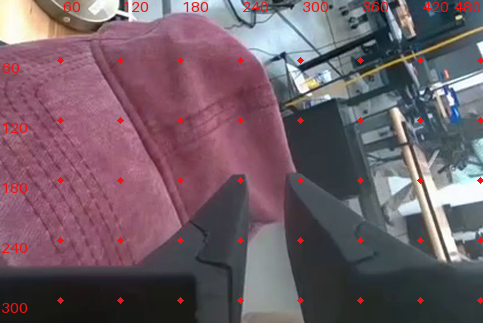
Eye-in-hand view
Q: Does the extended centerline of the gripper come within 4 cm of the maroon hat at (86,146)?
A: no
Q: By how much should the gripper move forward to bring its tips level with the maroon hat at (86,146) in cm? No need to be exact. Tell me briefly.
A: 3 cm or so.
